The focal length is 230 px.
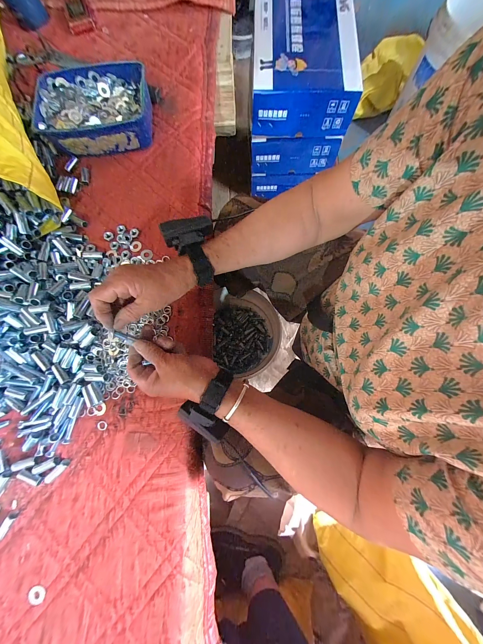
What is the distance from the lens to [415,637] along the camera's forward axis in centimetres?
42.1

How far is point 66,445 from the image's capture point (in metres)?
0.355

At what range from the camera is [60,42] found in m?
0.551

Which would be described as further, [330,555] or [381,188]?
[330,555]

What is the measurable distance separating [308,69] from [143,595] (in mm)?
1127

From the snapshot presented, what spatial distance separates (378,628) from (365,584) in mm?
85

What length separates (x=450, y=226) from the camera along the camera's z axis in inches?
7.98

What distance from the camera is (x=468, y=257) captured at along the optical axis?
0.652 feet

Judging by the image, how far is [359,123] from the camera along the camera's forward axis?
1.019m

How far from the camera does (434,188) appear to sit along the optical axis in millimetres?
214

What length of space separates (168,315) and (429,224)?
35.9cm

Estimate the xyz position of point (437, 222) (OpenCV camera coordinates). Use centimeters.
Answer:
(17.9, -9.1, 20.9)

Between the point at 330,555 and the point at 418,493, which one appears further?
the point at 330,555

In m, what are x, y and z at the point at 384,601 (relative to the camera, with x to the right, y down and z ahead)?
(0.317, 0.618, 0.506)

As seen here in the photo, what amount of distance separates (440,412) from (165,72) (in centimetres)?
76.0

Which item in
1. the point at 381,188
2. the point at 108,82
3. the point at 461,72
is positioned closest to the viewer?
the point at 461,72

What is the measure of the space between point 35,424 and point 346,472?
0.453m

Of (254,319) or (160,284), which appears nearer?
(160,284)

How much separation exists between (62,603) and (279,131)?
109.1cm

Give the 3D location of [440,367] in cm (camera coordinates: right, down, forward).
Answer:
(18.4, 4.2, 21.1)

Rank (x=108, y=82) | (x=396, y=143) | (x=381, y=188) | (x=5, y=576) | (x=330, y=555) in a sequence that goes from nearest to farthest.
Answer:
1. (x=396, y=143)
2. (x=381, y=188)
3. (x=5, y=576)
4. (x=108, y=82)
5. (x=330, y=555)

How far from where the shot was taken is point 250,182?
2.919 feet

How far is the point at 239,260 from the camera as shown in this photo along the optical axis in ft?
1.113
